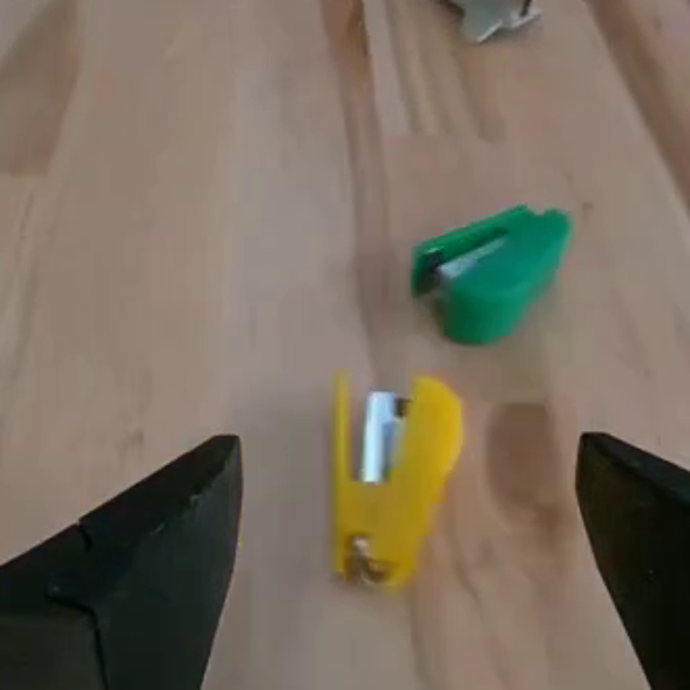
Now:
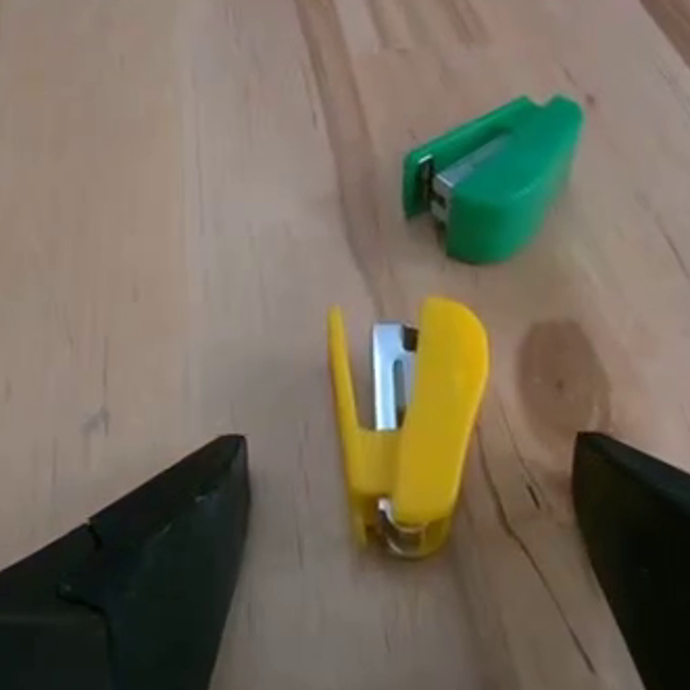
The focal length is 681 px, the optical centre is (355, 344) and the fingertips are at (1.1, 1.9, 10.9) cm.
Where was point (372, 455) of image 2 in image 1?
[357, 501]
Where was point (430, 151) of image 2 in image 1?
[439, 244]
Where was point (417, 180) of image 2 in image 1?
[425, 267]
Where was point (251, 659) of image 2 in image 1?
[239, 661]
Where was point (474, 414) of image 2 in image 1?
[446, 475]
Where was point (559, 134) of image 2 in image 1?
[549, 242]
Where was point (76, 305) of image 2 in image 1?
[123, 338]
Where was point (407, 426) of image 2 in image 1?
[389, 480]
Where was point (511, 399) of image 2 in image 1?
[479, 468]
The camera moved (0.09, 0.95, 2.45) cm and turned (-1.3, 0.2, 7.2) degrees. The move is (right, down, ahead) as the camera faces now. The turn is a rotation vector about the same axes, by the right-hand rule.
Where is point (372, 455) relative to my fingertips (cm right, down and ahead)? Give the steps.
In image 1: (357, 501)
Lens distortion: small
Corrected for the turn = (357, 501) rotated by (1.3, -0.2, -7.2) degrees = (373, 484)
Disparity in y = 484 - 455 = 29 px
Pixels from centre = 484 - 344 = 140 px
Depth = (focal length · move down - pixels from centre · move ahead) / disparity = (681 · 0.95 - 140 · 2.45) / 29 = (646.95 - 343) / 29 = 303.95 / 29 = 10.5 cm
Right of the camera = (x - centre x) · depth / focal length = (372 - 355) · 10.5 / 681 = 0.3 cm
Down from the camera = (y - centre y) · depth / focal length = (455 - 344) · 10.5 / 681 = 1.7 cm
Offset = (right, down, depth) - fingertips = (0.3, 1.7, 10.5) - (1.1, 1.9, 10.9) = (-0.8, -0.2, -0.4) cm
Between the fingers? yes
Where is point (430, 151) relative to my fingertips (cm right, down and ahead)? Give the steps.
In image 1: (439, 244)
Lens distortion: small
Corrected for the turn = (439, 244) rotated by (1.3, -0.2, -7.2) degrees = (423, 219)
Disparity in y = 219 - 151 = 68 px
Pixels from centre = 219 - 344 = -125 px
Depth = (focal length · move down - pixels from centre · move ahead) / disparity = (681 · 0.95 - (-125) · 2.45) / 68 = (646.95 - (-306.25)) / 68 = 953.2 / 68 = 14.0 cm
Right of the camera = (x - centre x) · depth / focal length = (430 - 355) · 14.0 / 681 = 1.5 cm
Down from the camera = (y - centre y) · depth / focal length = (151 - 344) · 14.0 / 681 = -4.0 cm
Offset = (right, down, depth) - fingertips = (1.5, -4.0, 14.0) - (1.1, 1.9, 10.9) = (0.4, -5.9, 3.1) cm
Between the fingers? no
